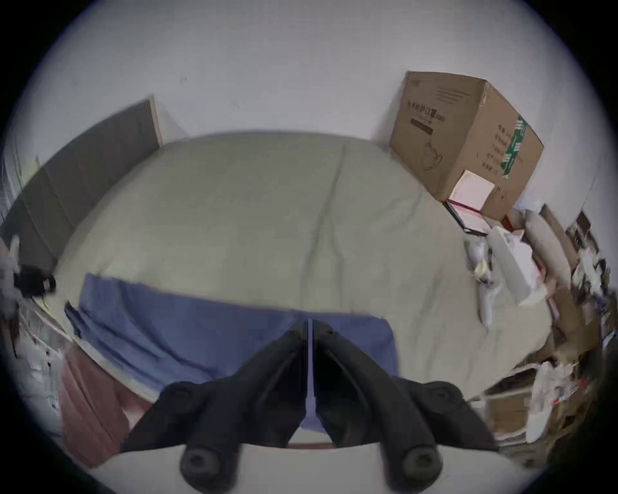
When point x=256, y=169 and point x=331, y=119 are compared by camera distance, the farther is point x=331, y=119.
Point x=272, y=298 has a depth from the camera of 273 mm.
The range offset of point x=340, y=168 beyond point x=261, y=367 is 531 mm.
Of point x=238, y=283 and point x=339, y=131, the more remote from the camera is point x=339, y=131.
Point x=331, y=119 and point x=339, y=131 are 91 mm apart.
